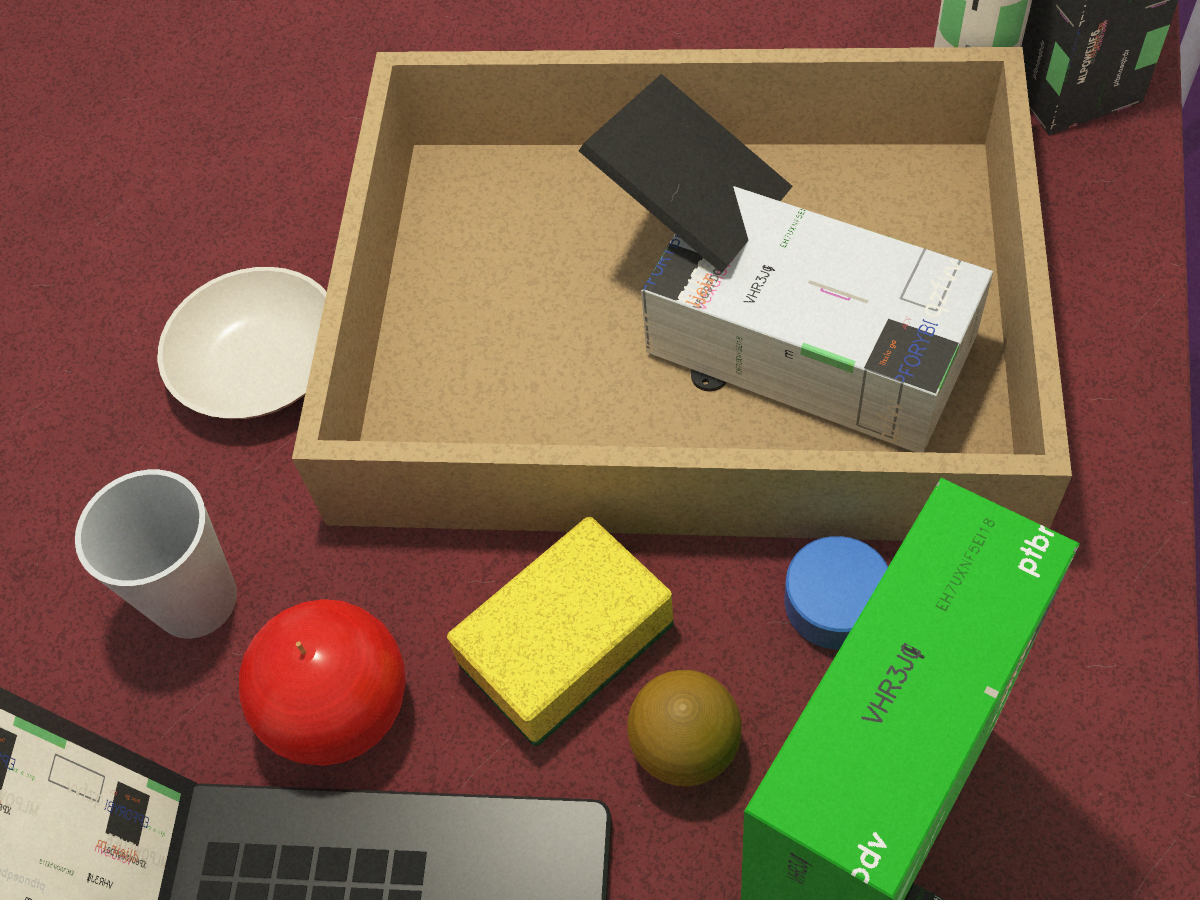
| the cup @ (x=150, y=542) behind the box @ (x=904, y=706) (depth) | 26 cm. |
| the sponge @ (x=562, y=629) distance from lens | 72 cm. |
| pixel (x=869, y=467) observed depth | 72 cm. |
